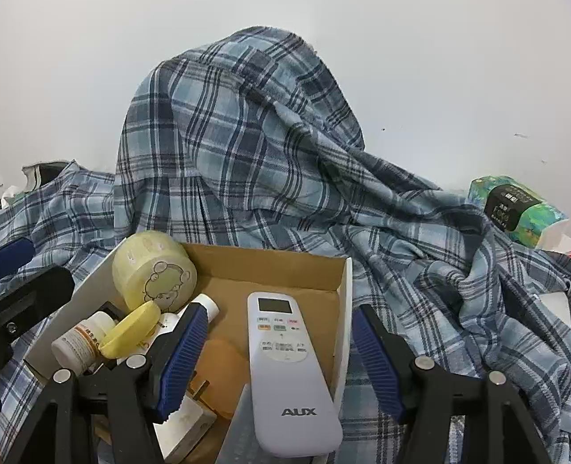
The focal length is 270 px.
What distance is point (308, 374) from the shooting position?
134mm

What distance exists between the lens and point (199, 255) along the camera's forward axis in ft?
0.814

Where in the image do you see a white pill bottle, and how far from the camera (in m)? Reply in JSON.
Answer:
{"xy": [78, 342], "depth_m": 0.143}

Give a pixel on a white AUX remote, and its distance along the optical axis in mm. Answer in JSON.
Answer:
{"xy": [285, 366], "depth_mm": 137}

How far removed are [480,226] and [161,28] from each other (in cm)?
47.2

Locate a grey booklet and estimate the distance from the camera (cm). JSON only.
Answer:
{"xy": [260, 460], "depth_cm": 10.2}

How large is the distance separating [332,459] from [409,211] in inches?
8.40

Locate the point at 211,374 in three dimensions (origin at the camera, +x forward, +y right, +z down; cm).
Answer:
(16.3, -5.0, 9.7)

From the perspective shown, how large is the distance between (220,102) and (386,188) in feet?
0.551

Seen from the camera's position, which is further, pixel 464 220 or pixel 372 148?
pixel 372 148

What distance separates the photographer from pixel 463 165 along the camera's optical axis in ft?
1.173

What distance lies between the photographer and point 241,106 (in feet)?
0.731

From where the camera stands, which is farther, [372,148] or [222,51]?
[372,148]

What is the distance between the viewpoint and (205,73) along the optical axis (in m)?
0.213

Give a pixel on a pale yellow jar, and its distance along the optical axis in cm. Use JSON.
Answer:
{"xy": [154, 275], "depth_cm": 19.2}

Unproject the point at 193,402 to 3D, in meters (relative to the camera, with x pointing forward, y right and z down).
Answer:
(0.129, -0.052, 0.099)

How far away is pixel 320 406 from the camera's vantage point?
11.1 centimetres

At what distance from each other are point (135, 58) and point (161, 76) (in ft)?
0.693

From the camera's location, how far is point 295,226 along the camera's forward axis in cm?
29.1

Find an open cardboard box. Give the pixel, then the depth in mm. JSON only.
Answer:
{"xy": [270, 264], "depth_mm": 235}

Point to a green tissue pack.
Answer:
(516, 209)

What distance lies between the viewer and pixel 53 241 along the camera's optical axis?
0.286 meters

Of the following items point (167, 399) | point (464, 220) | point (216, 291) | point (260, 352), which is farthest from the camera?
point (216, 291)
